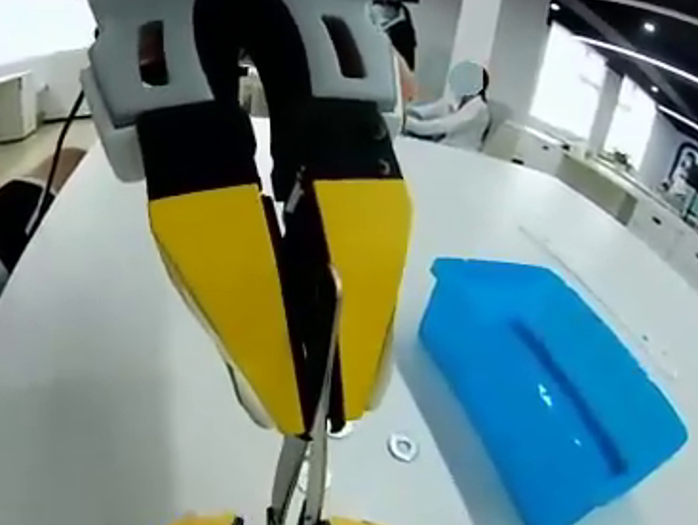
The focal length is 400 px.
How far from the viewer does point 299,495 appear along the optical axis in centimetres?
14.3

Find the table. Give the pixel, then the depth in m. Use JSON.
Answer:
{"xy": [82, 444], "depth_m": 0.133}

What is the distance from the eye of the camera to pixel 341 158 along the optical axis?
0.267 ft

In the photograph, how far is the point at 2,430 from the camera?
121 millimetres

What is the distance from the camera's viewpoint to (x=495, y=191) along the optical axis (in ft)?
2.226

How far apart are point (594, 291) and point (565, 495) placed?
0.358 meters

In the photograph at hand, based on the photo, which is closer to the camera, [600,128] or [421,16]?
[421,16]

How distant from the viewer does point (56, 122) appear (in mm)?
3505

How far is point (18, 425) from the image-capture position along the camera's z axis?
0.418 feet

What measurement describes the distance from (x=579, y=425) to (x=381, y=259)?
23.0cm

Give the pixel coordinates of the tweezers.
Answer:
[295, 484]

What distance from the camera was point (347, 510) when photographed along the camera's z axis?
144mm

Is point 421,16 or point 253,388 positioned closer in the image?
point 253,388

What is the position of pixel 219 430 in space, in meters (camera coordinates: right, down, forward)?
(-0.057, 0.075, 0.162)

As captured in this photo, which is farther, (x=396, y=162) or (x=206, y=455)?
(x=206, y=455)

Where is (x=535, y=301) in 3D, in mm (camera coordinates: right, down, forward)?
(147, 24, 291)

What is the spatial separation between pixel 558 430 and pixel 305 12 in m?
0.179

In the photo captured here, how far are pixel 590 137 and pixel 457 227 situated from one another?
18.630 feet

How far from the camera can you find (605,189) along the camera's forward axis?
270.1 centimetres
